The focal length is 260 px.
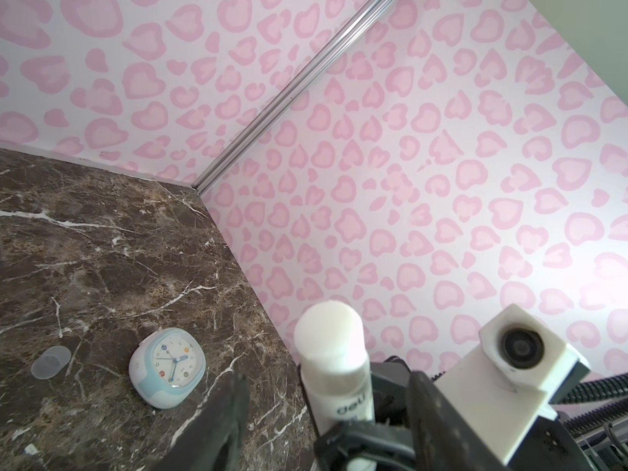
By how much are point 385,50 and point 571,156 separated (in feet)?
1.642

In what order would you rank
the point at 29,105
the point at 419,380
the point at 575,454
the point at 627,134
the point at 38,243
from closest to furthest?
the point at 419,380 → the point at 575,454 → the point at 38,243 → the point at 29,105 → the point at 627,134

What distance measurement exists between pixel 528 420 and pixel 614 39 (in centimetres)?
77.6

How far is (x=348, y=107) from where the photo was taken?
71.4 centimetres

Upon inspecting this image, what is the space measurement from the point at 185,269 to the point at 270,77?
19.05 inches

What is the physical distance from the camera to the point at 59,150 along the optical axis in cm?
52.0

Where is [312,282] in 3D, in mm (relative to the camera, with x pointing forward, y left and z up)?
(752, 2, -123)

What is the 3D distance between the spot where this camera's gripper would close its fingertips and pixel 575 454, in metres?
0.191

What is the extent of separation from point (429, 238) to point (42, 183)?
30.04 inches

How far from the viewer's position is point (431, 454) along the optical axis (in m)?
0.076

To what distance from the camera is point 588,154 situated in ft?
1.805

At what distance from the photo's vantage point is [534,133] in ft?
1.909

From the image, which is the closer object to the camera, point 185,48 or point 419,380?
point 419,380

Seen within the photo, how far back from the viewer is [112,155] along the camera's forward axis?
0.594 metres

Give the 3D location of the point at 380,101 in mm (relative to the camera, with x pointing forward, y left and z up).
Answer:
(687, -177, 330)

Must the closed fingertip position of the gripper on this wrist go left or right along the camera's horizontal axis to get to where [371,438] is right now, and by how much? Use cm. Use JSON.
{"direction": "right", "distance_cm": 1.7}

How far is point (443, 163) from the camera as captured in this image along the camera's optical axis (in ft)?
2.108

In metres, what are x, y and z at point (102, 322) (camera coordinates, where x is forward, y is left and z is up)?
(0.397, 0.304, -0.117)

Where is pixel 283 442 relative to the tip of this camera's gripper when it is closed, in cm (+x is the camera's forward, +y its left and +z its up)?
(42.9, 6.3, -32.9)

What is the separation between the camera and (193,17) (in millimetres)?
475

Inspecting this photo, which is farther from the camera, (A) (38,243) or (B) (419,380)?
(A) (38,243)

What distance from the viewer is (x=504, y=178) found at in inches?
23.67

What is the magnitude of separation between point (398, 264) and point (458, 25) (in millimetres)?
568

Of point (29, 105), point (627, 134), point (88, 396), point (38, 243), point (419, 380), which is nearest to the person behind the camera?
point (419, 380)

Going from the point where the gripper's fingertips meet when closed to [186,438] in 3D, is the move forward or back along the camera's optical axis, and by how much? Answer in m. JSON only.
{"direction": "back", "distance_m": 0.027}

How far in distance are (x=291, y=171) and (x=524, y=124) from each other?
58.7 centimetres

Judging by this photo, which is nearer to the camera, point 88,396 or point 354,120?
point 88,396
